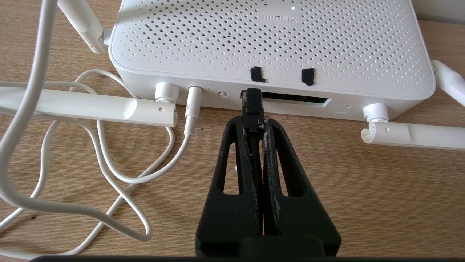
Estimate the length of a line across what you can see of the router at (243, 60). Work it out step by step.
Real size ≈ 19.6 cm
Endpoints: (110, 60), (430, 60)
Size in the image = 430 - 110 = 320 px
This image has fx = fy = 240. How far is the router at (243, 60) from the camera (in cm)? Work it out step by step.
Depth = focal length * real size / size in the image = 240 * 19.6 / 320 = 14.7 cm
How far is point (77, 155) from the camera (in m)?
0.144
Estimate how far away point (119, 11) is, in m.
0.141
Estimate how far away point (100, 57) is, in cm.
16.9
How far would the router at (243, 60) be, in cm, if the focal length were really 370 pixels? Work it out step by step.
Depth = focal length * real size / size in the image = 370 * 19.6 / 320 = 22.7 cm
